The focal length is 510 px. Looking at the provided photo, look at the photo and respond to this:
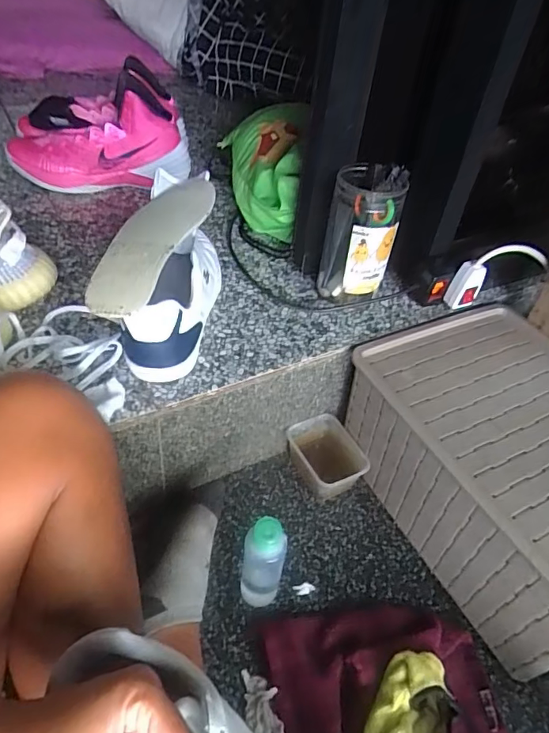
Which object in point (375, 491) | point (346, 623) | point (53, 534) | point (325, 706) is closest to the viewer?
point (53, 534)

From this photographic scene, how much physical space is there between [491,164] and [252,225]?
602 millimetres

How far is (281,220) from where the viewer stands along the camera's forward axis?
0.749m

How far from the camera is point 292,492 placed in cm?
69.0

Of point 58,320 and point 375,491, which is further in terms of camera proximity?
point 375,491

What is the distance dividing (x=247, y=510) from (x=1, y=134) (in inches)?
34.44

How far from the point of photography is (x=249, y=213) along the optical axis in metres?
0.789

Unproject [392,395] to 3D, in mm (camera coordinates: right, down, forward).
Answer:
(140, 34, 605)

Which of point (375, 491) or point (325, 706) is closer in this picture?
point (325, 706)

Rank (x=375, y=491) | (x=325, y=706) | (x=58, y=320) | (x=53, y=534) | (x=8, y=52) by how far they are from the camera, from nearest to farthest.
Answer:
1. (x=53, y=534)
2. (x=325, y=706)
3. (x=58, y=320)
4. (x=375, y=491)
5. (x=8, y=52)

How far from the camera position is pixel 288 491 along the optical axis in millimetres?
692

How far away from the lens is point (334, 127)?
614 millimetres

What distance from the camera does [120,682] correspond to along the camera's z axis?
0.922 ft

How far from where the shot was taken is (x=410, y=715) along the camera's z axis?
1.619 feet

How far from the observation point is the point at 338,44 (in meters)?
0.536

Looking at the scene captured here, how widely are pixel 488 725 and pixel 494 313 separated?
19.82 inches

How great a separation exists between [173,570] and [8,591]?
0.179m

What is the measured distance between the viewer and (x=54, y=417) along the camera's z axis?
413 millimetres

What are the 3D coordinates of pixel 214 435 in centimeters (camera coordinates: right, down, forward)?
(-7.4, 8.5, 62.8)

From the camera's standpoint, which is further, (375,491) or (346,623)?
(375,491)

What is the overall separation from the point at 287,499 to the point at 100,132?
0.649m

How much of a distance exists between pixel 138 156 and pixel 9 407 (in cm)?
59.0

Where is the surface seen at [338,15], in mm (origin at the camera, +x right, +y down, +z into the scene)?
(65, -353, 512)
